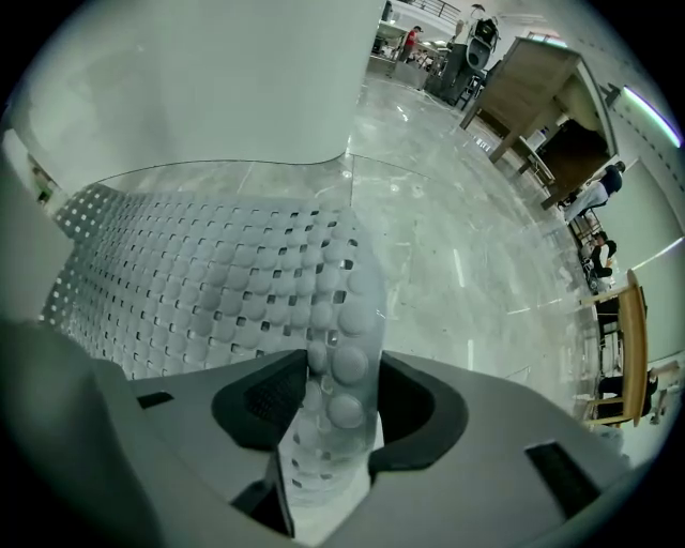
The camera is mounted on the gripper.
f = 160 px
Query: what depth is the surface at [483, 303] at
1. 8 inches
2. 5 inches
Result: 1.
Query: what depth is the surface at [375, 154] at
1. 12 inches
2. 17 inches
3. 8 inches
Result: 1.
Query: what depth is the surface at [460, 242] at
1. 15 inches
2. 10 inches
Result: 2.
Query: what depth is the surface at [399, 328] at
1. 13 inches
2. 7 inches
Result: 2.
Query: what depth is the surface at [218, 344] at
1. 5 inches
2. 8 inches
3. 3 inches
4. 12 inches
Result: 1.
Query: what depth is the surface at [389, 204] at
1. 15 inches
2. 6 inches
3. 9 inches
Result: 3.
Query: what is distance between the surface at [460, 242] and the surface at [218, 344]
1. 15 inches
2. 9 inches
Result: 1.
